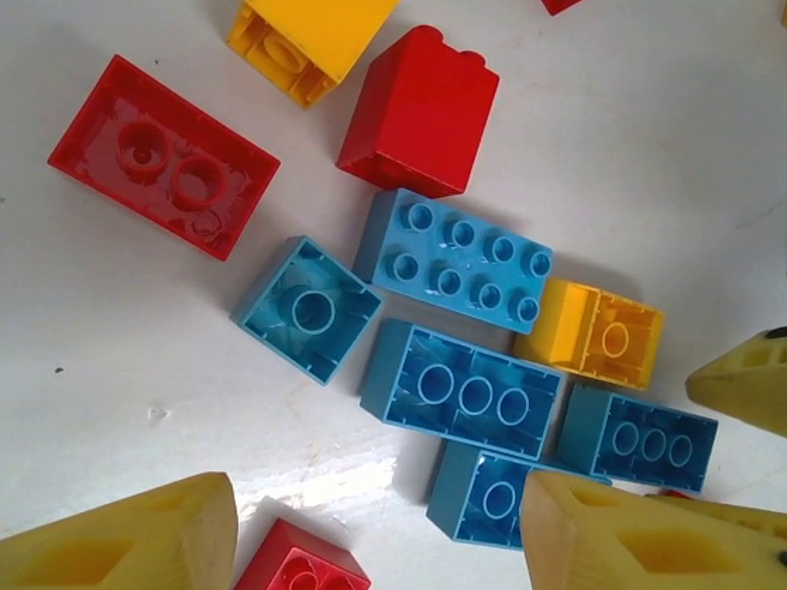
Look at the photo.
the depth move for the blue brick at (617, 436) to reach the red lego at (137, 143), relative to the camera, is closer
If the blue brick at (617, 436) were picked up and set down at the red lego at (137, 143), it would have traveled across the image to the left.
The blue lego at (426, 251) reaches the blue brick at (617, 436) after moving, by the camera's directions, 8.0 cm right, 7.0 cm down and 4.2 cm forward.
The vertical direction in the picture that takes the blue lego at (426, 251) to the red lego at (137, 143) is up.
